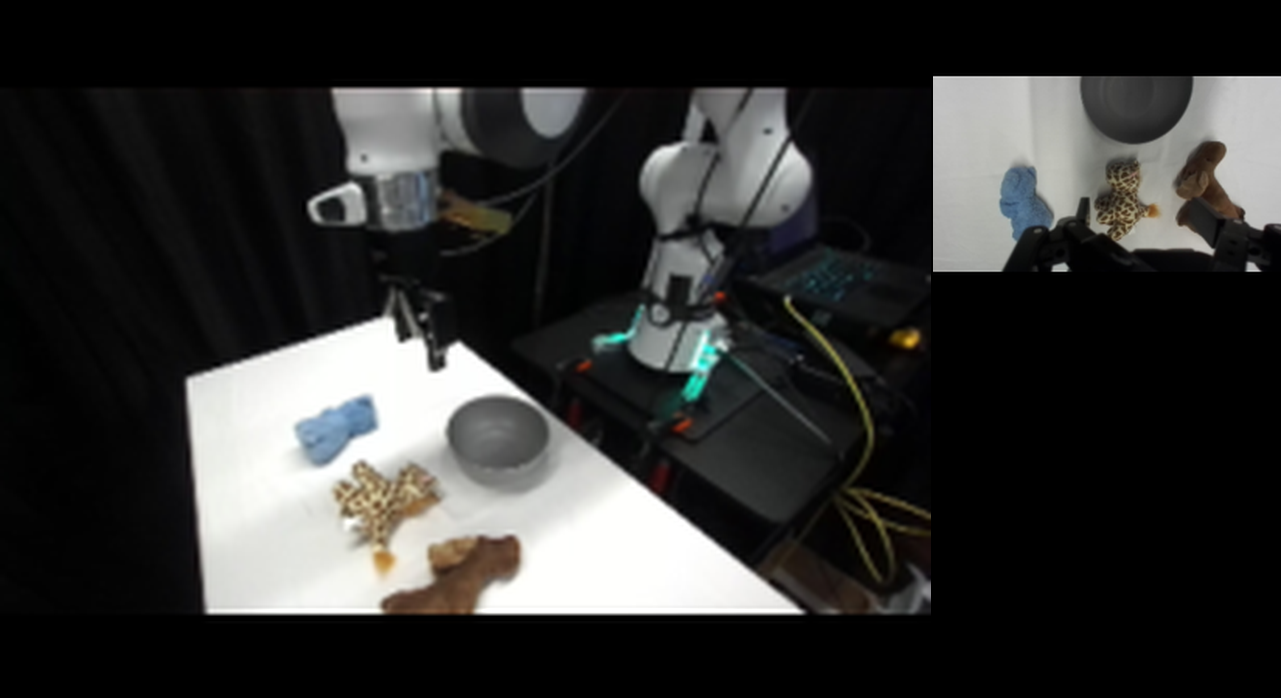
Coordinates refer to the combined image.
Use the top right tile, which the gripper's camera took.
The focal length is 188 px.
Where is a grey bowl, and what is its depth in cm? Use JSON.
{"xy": [1137, 108], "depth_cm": 35.3}
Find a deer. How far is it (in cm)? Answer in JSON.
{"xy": [1205, 182], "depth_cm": 34.1}
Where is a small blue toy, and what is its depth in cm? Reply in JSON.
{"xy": [1022, 201], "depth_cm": 36.3}
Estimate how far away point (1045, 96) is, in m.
0.352
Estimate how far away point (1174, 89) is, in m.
0.325
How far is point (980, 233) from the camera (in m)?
0.437
